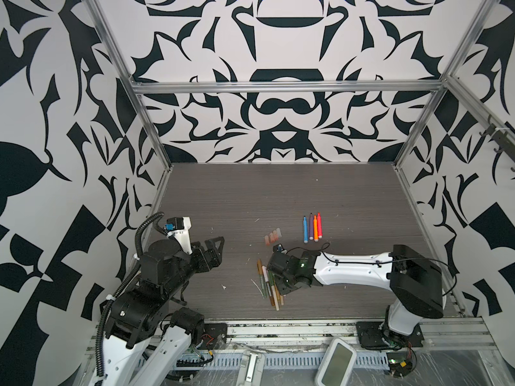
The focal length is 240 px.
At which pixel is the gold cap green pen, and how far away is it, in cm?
(264, 293), 83.2 cm
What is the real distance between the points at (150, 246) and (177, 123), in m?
0.773
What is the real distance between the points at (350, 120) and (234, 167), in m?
0.600
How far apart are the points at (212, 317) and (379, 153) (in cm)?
103.8
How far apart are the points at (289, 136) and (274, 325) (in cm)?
78.3
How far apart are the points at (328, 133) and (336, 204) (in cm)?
33.9
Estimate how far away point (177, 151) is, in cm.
121.3
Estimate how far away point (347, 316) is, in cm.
79.1
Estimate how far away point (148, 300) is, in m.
0.447
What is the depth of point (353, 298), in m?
0.832
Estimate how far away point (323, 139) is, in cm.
116.8
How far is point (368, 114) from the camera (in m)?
1.072
